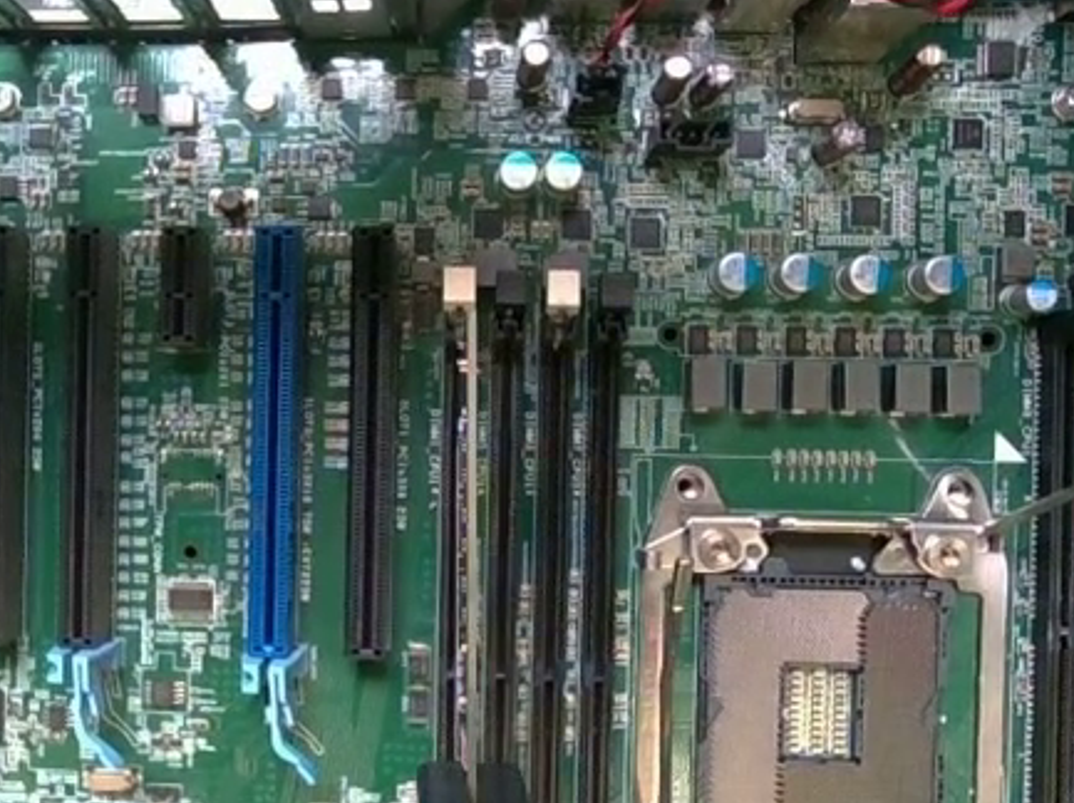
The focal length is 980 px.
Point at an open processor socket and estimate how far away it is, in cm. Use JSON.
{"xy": [819, 692], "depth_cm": 20.6}
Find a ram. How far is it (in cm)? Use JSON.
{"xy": [465, 568], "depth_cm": 20.8}
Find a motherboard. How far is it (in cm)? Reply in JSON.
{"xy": [224, 147], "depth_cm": 21.5}
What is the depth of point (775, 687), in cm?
20.6
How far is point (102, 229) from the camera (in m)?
0.208
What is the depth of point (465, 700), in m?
0.209
